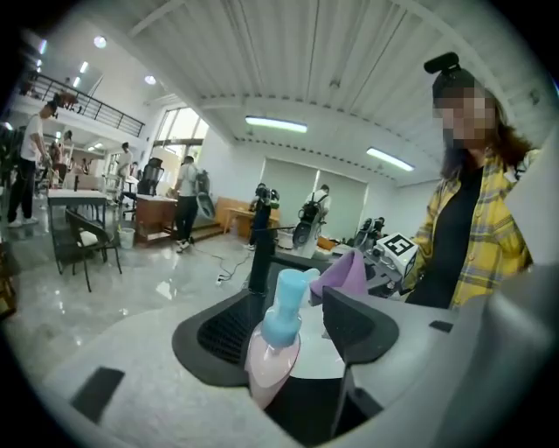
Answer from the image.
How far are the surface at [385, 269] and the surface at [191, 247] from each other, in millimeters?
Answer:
2586 millimeters
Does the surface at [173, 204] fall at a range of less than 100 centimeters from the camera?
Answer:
no
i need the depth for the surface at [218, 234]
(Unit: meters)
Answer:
3.105 meters
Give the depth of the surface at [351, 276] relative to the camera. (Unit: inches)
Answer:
7.5 inches
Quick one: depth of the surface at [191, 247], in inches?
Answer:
79.3 inches
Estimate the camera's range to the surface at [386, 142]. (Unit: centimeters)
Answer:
204.4 centimeters
